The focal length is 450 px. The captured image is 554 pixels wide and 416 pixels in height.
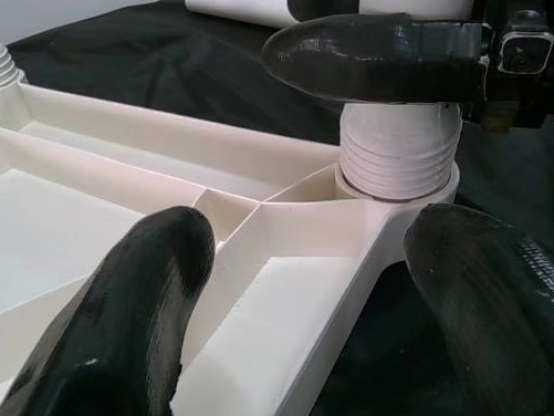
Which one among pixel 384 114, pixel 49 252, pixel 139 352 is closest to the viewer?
pixel 139 352

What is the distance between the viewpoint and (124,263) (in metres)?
0.071

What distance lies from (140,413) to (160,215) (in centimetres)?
4.1

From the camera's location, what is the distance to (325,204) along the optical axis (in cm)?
19.3

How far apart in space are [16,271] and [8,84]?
0.168 meters

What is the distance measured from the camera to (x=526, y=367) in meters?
0.062

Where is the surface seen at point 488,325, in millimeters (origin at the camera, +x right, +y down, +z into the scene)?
(33, 18, 70)

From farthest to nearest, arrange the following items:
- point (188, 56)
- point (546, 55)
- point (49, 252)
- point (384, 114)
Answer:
point (188, 56) > point (49, 252) > point (384, 114) > point (546, 55)

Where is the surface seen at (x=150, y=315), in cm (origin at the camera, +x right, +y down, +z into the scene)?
(-1.8, 1.6, 6.5)

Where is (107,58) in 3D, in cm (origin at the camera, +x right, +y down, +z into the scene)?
(-17.4, -15.5, 45.6)

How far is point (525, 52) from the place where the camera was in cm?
12.2

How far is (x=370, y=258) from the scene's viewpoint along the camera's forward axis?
0.183m

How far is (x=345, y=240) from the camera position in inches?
7.78

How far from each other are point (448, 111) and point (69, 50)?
1.454 feet

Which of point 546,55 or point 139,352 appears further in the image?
point 546,55

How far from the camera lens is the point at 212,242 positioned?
102 mm

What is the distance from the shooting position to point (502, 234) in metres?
0.074

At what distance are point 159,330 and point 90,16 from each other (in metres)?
0.577

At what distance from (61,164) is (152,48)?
24.4cm

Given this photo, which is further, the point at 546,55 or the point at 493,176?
the point at 493,176

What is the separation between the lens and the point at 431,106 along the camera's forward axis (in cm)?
16.7

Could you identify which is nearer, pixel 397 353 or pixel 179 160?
pixel 397 353

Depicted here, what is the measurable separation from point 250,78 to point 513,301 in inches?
14.06
